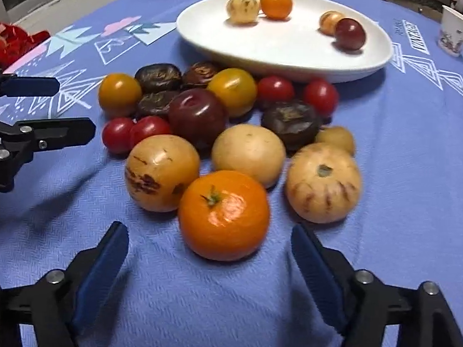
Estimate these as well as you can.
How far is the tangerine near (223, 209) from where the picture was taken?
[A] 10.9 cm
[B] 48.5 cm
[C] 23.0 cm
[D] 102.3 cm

A

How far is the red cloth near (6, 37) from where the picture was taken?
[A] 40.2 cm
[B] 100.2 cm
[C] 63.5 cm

C

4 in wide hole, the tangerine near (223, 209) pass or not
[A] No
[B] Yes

B

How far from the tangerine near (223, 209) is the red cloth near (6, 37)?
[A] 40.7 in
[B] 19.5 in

A

